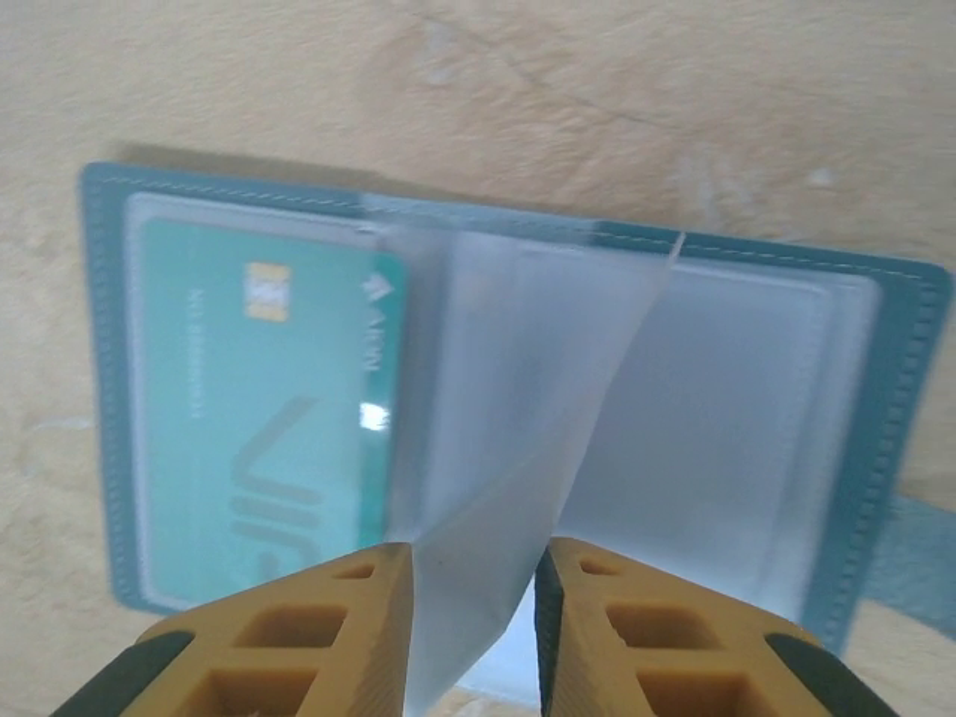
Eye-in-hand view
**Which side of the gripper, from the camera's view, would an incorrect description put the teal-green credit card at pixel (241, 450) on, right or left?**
Right.

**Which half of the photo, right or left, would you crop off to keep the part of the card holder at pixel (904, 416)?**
Left.

